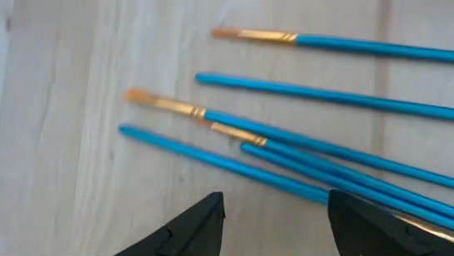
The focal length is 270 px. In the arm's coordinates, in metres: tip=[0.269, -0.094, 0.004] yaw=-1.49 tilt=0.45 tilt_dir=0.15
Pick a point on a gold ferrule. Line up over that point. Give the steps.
Gold ferrule: pixel (243, 135)
Where the gripper would land: (271, 197)
Error right in the picture ≈ -0.013 m
Error up in the picture ≈ 0.028 m
Picture right, in the arm's axes = (cos(yaw), sin(yaw)) = (cos(-1.49), sin(-1.49)) = (0.081, -0.997)
Picture up, in the arm's axes = (-sin(yaw), cos(yaw)) = (0.997, 0.081)
Move = error right × picture right + error up × picture up = -0.013 × (0.081, -0.997) + 0.028 × (0.997, 0.081) = (0.027, 0.015) m
Goal = tip + move = (0.269, -0.094) + (0.027, 0.015) = (0.296, -0.079) m
Distance to move = √(0.027² + 0.015²) = 0.031 m
Already lined up (within 0.02 m)? 0.031 ≥ 0.02, so no
